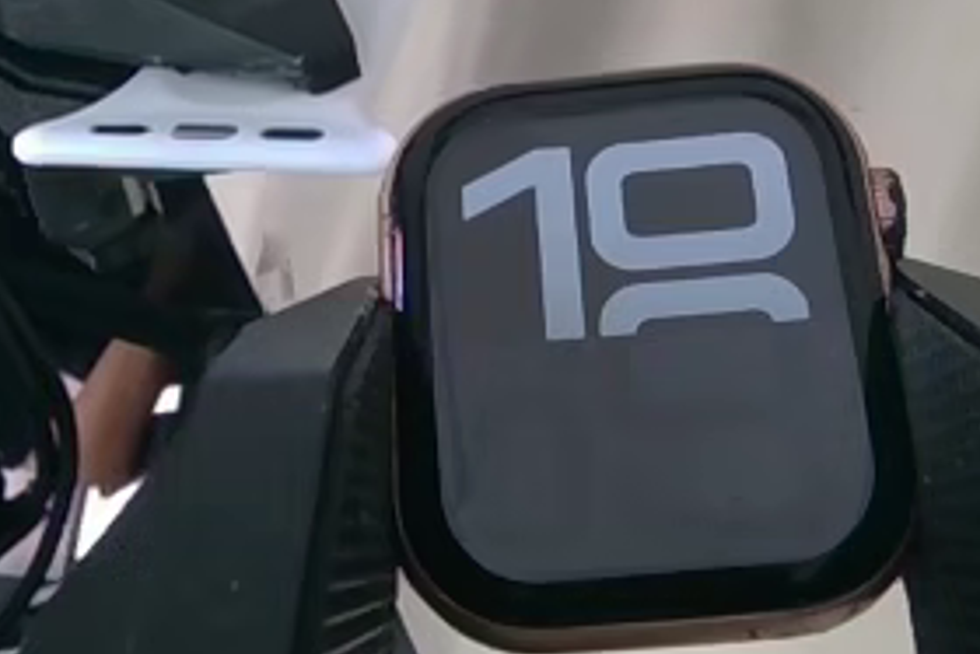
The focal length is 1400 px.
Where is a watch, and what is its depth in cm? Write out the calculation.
Location: (645, 351)
Endpoints: (624, 73), (667, 645)
Span in the image = sqrt((667 - 624)^2 + (645 - 73)^2) = 574 px
Real span ≈ 4.0 cm
Distance = focal length * real span / span in the image = 1400 * 4.0 / 574 = 9.8 cm
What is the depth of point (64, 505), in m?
0.405
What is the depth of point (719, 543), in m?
0.086
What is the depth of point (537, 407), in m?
0.091
